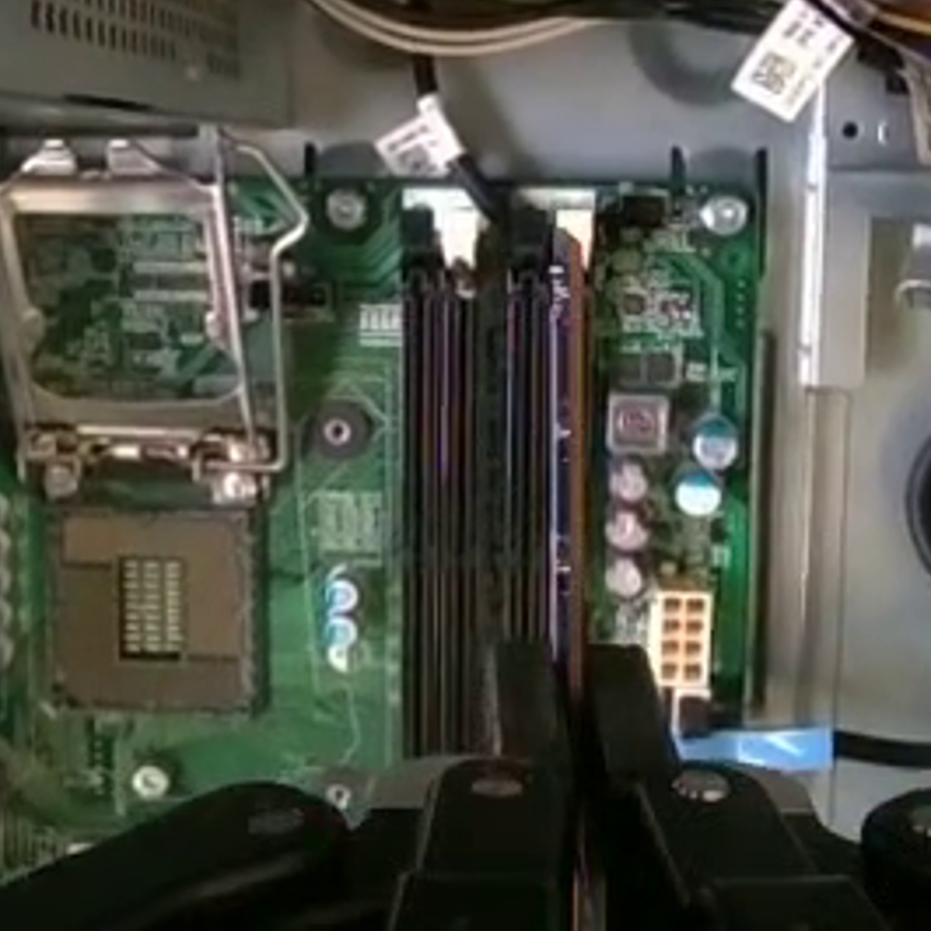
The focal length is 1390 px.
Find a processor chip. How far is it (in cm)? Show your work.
Location: (148, 589)
Edges: (54, 610), (253, 610)
Apparent size = 253 - 54 = 199 px
Actual size ≈ 4.0 cm
Distance from the camera = focal length · actual size / apparent size = 1390 · 4.0 / 199 = 27.9 cm
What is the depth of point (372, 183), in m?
0.265
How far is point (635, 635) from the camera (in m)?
0.264
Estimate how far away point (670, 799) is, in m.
0.117
